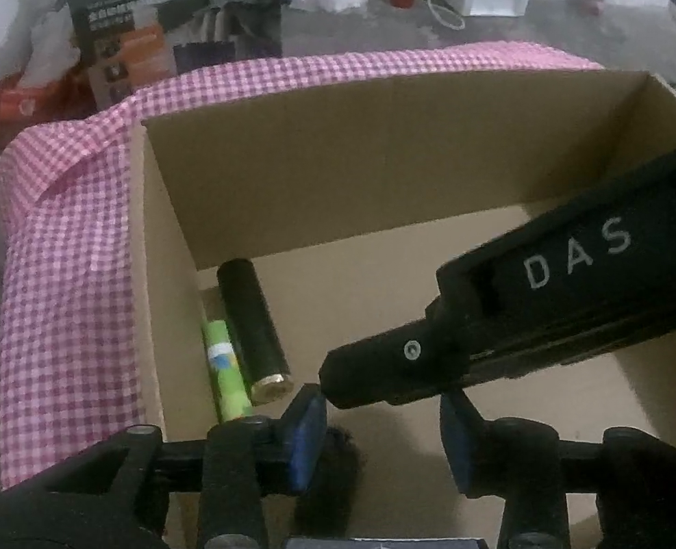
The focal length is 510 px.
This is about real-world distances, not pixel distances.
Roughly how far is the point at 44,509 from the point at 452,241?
0.928 feet

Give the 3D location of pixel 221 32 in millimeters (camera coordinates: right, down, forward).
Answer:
(-250, -501, 970)

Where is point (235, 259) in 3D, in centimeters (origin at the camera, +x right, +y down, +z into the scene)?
(-5.7, -0.9, 28.4)

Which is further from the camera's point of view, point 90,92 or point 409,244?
point 90,92

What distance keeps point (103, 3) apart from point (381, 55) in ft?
2.347

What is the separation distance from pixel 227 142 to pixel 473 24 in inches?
60.09

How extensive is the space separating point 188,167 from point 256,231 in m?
0.060

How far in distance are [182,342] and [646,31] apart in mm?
2182

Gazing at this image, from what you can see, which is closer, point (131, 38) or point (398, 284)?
point (398, 284)

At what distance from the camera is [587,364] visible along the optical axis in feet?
0.850

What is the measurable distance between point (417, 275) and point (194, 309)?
128 mm

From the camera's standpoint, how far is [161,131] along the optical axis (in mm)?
220

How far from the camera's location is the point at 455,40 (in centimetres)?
140.2

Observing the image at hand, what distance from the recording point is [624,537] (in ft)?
0.189

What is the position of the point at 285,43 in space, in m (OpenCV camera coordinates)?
(-0.157, -0.646, 1.340)

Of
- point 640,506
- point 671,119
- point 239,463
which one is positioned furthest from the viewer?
point 671,119

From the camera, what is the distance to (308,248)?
0.306 metres

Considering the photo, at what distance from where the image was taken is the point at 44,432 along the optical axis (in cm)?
23.0

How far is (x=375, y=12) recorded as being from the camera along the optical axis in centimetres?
148.4

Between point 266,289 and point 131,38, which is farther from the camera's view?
point 131,38

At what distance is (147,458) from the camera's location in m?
0.088

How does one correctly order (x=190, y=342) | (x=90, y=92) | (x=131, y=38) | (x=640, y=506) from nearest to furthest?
(x=640, y=506), (x=190, y=342), (x=131, y=38), (x=90, y=92)

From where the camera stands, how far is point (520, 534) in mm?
64
